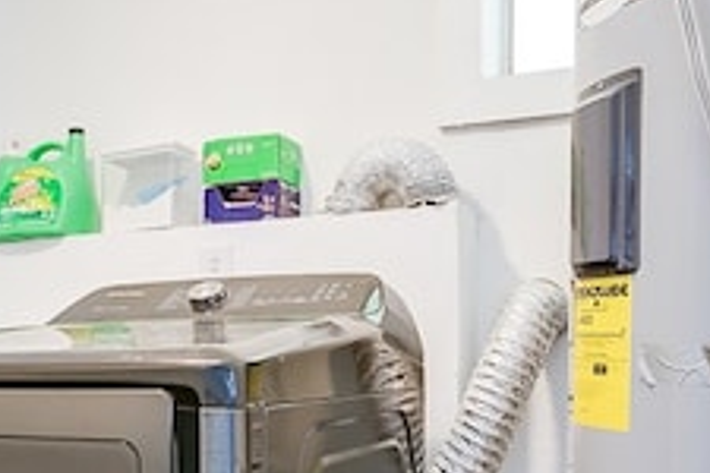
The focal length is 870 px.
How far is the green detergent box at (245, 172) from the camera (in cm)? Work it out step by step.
Edge pixels: (200, 177), (303, 177)
Physical size ≈ 23.3 cm
Size in the image = 303 - 200 = 103 px
Distance from the camera = focal length × physical size / size in the image = 870 × 23.3 / 103 = 196.8 cm
